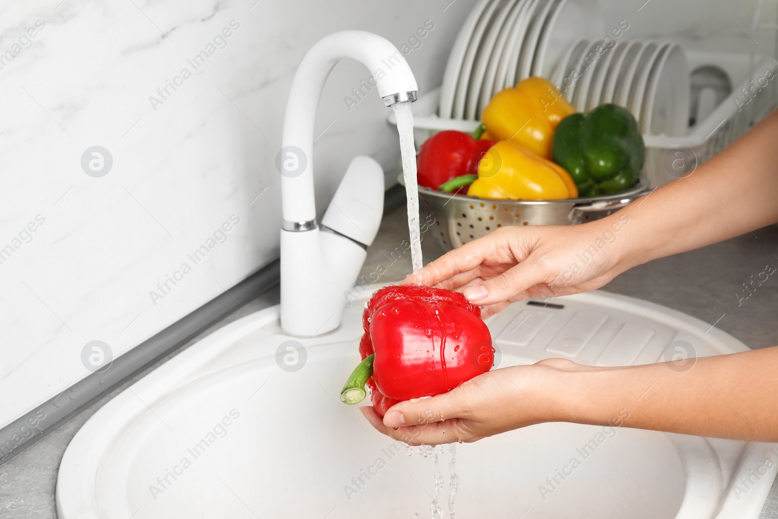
Depth to the red bell pepper at (x=417, y=346), please.
78.5 cm

Depth to the green bell pepper at (x=600, y=149), please.
106.1 cm

Depth to the white plate at (x=668, y=95), please.
122.4 cm

Depth to the yellow bell pepper at (x=520, y=176), please.
103.9 cm

Depth to the metal colander at (x=512, y=212), please.
100.8 cm

Depth to the spot at pixel (x=652, y=228), please.
91.4 cm

